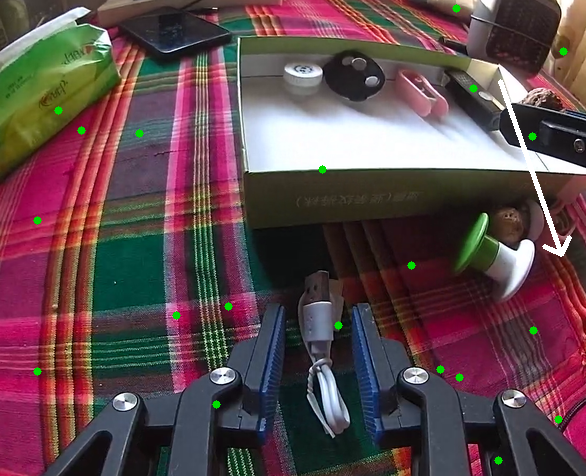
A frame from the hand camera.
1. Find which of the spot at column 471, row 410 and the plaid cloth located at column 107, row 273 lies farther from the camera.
The plaid cloth located at column 107, row 273.
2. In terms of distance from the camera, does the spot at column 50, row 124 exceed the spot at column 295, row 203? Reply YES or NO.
YES.
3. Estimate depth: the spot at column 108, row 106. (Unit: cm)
20.3 centimeters.
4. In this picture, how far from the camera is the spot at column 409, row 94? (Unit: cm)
21.7 centimeters.
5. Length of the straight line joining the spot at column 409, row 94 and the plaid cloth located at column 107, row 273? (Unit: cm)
22.9 centimeters.
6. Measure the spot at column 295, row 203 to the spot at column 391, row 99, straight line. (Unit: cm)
14.7 centimeters.
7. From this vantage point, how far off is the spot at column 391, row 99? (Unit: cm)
22.6 centimeters.
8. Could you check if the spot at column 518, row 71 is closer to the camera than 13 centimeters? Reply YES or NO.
NO.
